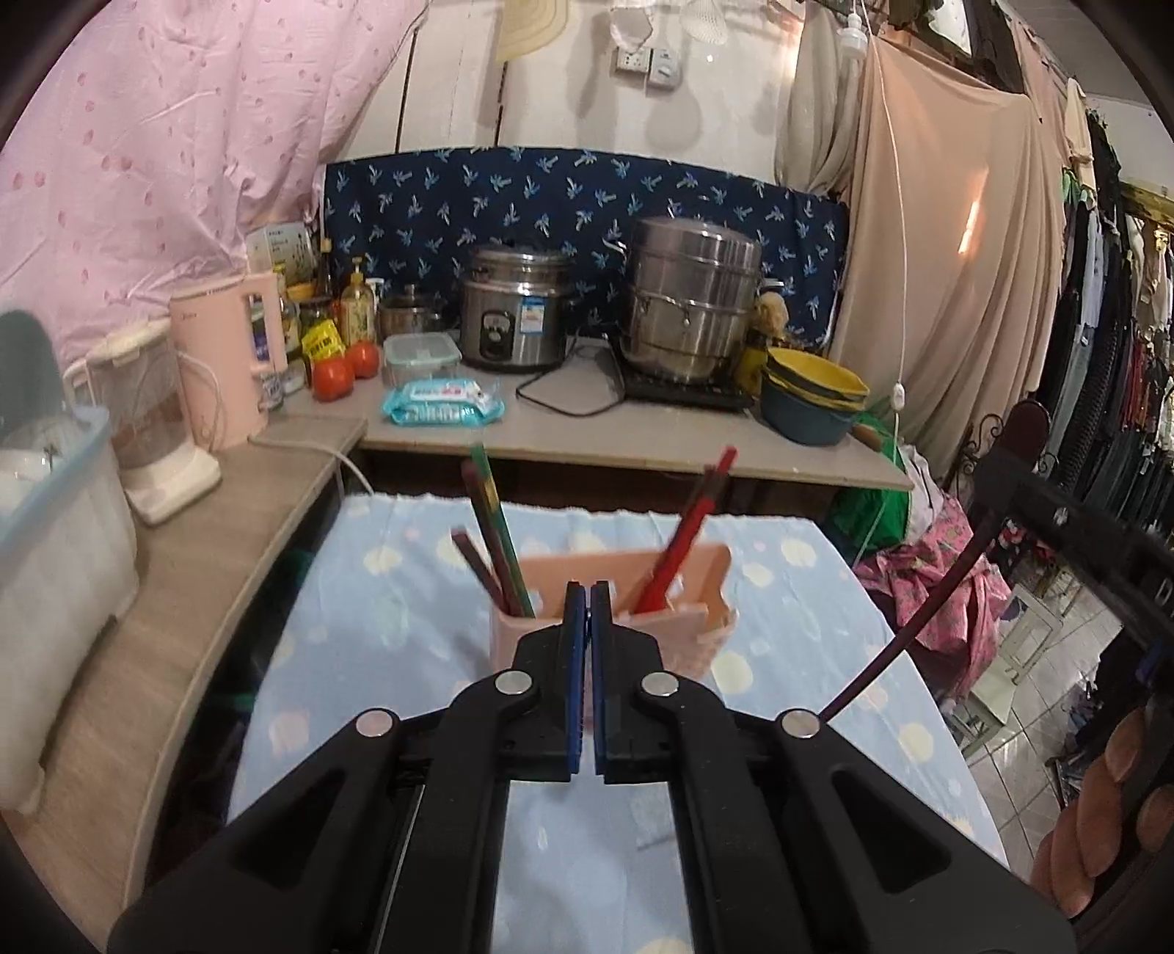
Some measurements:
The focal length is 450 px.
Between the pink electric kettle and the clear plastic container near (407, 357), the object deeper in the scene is the clear plastic container.
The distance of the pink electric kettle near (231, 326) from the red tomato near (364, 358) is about 36.4 centimeters.
